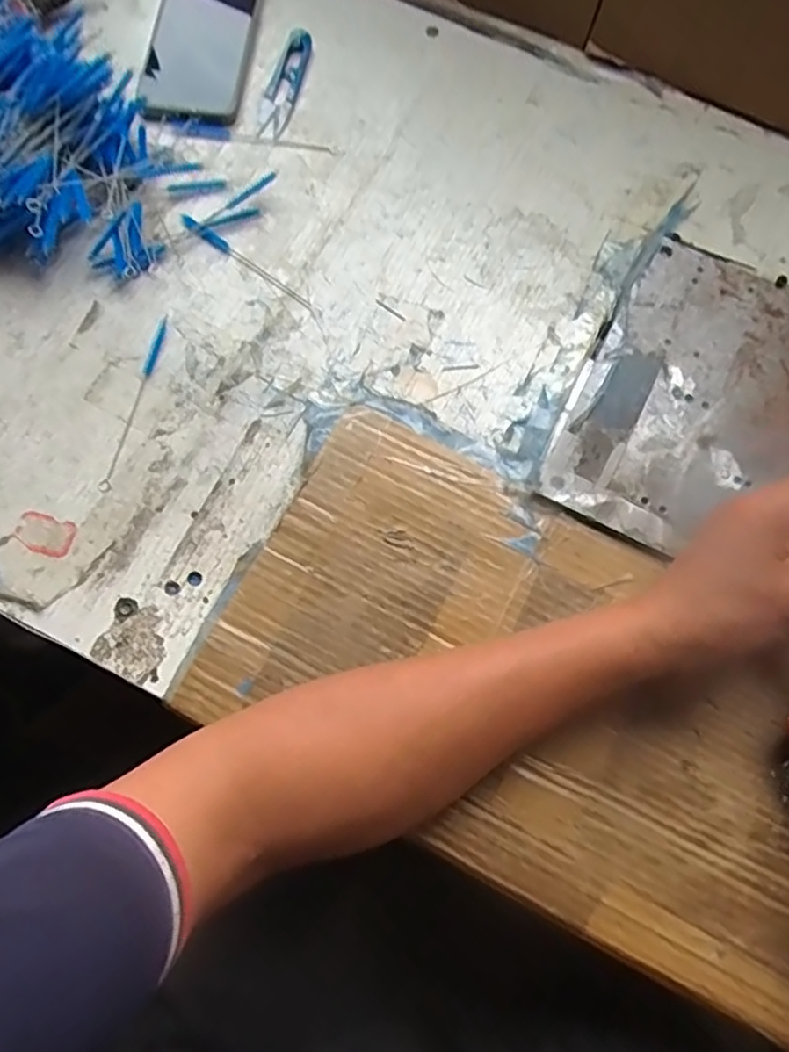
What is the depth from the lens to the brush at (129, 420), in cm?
42.9
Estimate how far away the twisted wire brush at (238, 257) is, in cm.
46.6
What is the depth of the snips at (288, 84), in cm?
51.5
